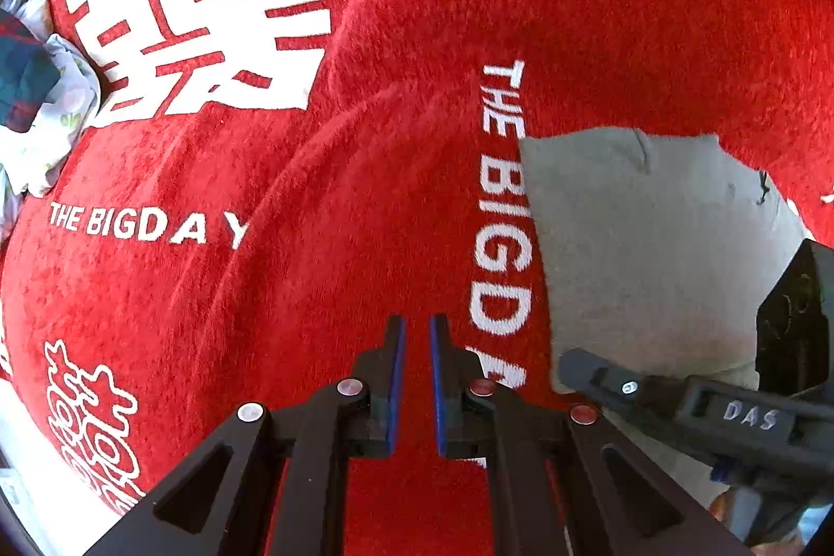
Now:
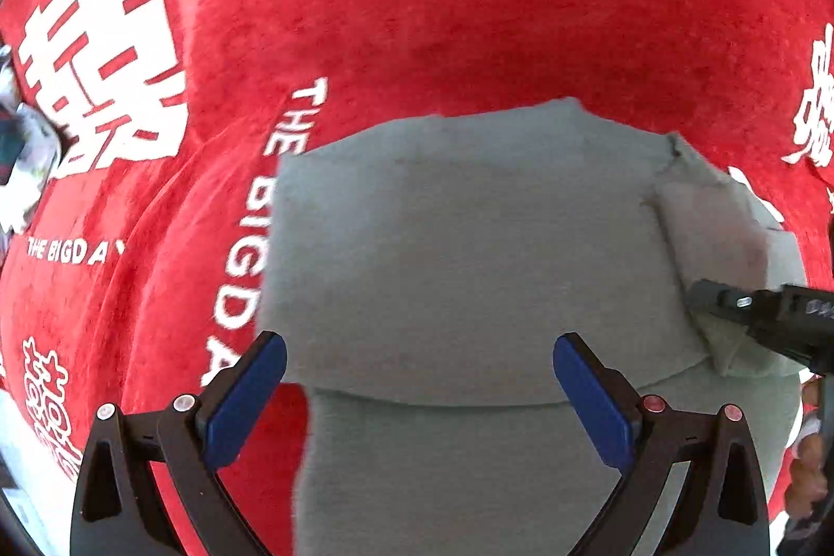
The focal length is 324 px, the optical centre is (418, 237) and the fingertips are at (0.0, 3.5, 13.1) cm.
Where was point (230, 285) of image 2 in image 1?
[486, 282]
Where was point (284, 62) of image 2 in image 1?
[484, 29]
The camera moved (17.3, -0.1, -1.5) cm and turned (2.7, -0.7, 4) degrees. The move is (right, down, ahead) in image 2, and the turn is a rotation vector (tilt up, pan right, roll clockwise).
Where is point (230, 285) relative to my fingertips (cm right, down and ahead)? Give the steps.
Same point in image 1: (486, 282)
Lens distortion: too large to triangulate
Estimated depth ≈ 19.5 cm
Right of the camera ≈ -13.0 cm
Down from the camera ≈ 3.3 cm
Offset = (right, down, depth) - fingertips = (-13.0, 3.3, 19.5) - (0.0, 3.5, 13.1) = (-13.0, -0.2, 6.4) cm
Is that point where the fingertips would close? no
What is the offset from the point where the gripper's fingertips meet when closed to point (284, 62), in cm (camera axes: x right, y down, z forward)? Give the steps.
Same point in image 1: (484, 29)
Lens distortion: too large to triangulate
Estimated depth ≈ 23.5 cm
Right of the camera ≈ -11.7 cm
Down from the camera ≈ -15.3 cm
Offset = (right, down, depth) - fingertips = (-11.7, -15.3, 23.5) - (0.0, 3.5, 13.1) = (-11.7, -18.8, 10.4) cm
Is that point where the fingertips would close? no
